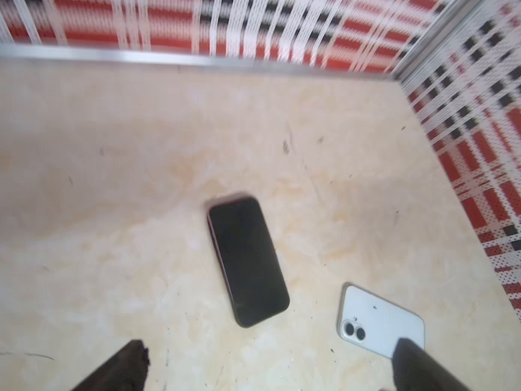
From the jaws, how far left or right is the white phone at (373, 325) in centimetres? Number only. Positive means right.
+15
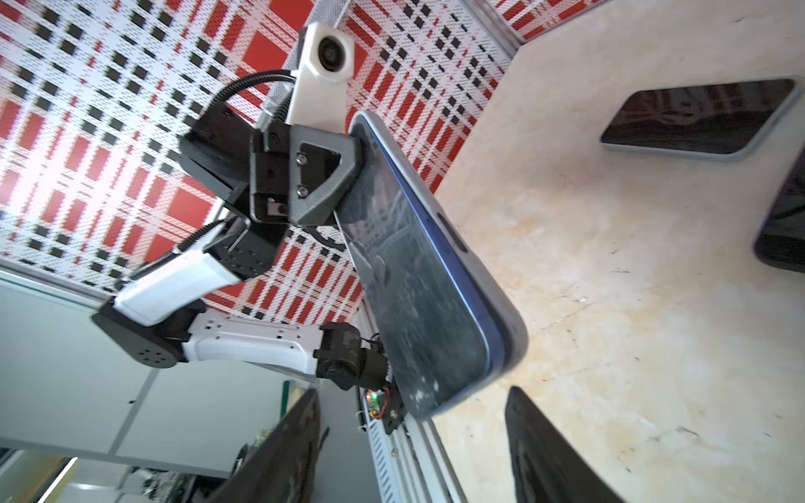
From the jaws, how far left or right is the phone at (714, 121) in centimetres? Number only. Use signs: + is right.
+29
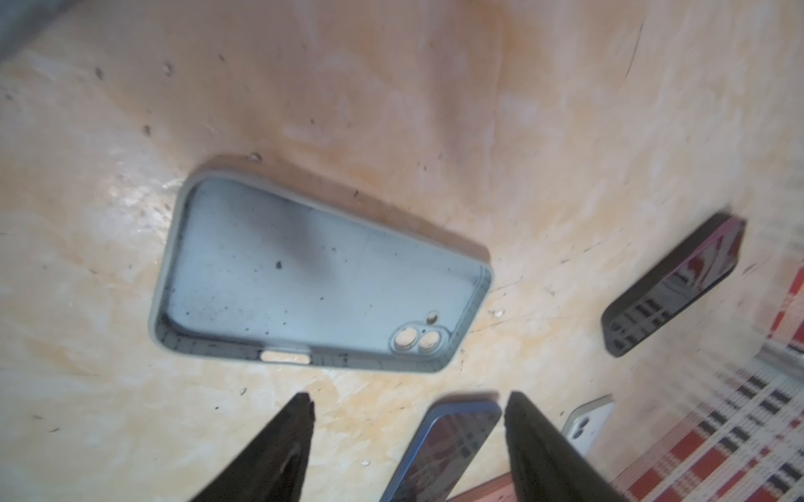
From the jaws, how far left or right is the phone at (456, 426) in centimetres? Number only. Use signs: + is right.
+4
